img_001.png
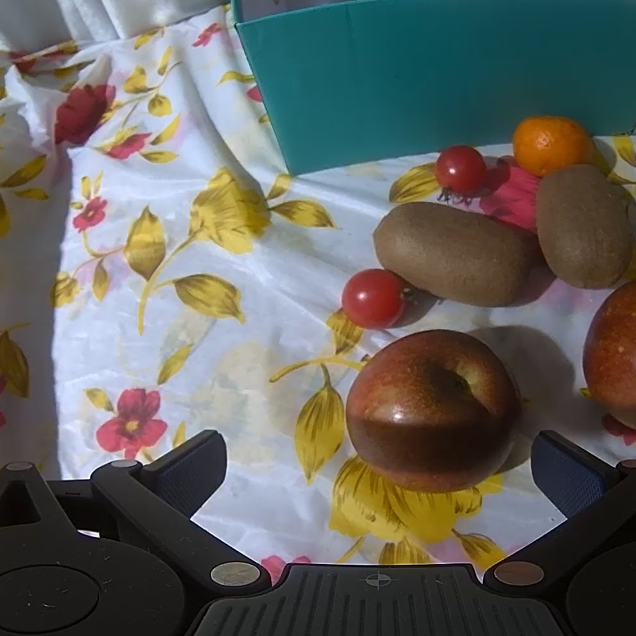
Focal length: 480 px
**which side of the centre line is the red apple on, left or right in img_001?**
right

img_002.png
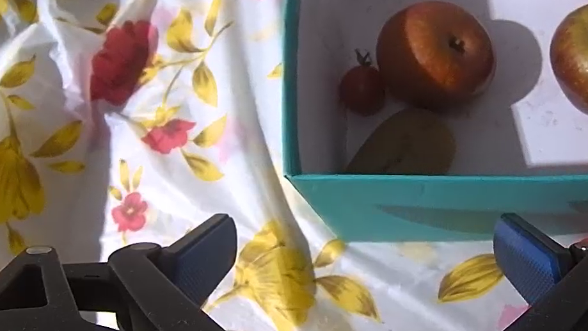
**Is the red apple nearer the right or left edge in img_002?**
right

